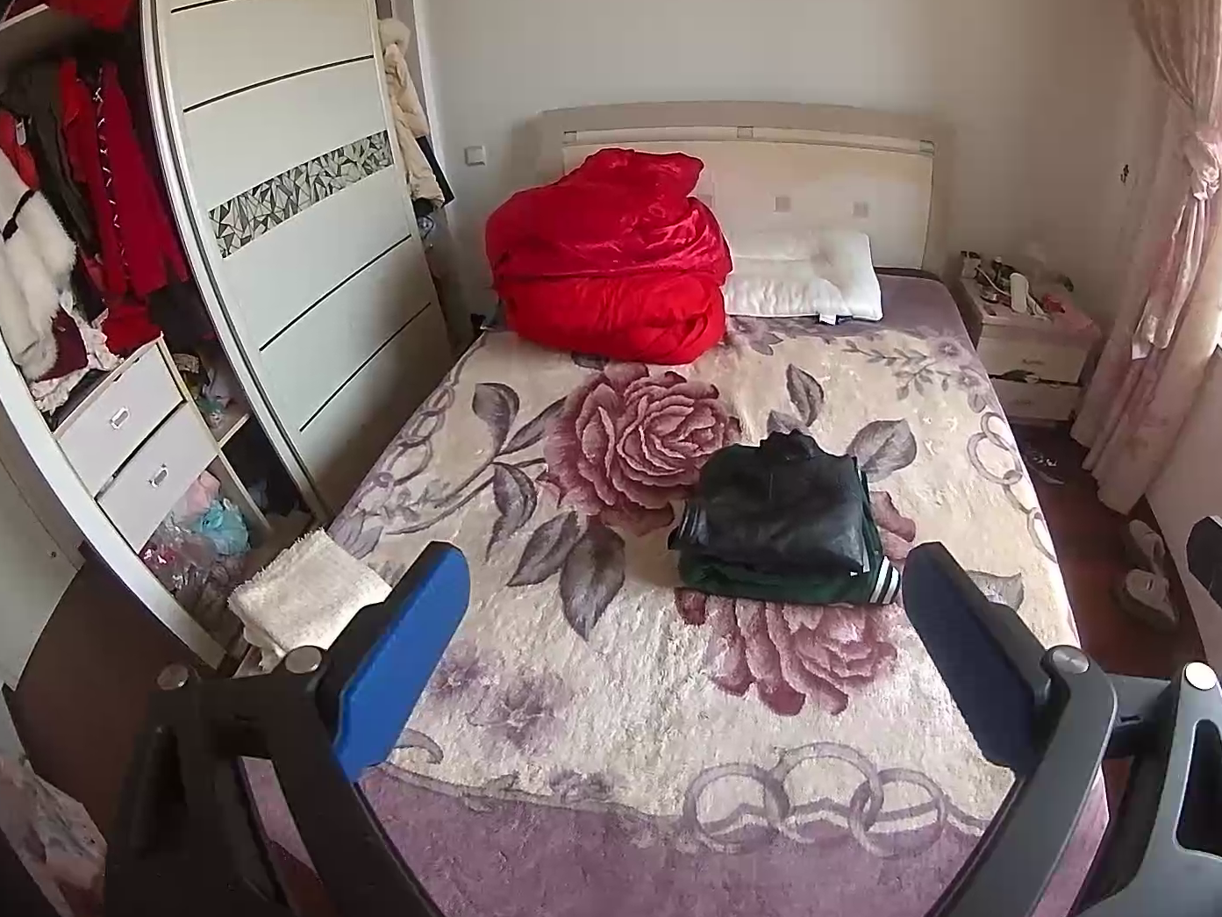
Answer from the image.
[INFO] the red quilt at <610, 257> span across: 693 mm
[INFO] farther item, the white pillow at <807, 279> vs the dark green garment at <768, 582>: The white pillow
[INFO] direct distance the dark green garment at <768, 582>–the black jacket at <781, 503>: 123 mm
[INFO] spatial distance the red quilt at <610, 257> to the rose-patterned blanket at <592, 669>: 914 mm
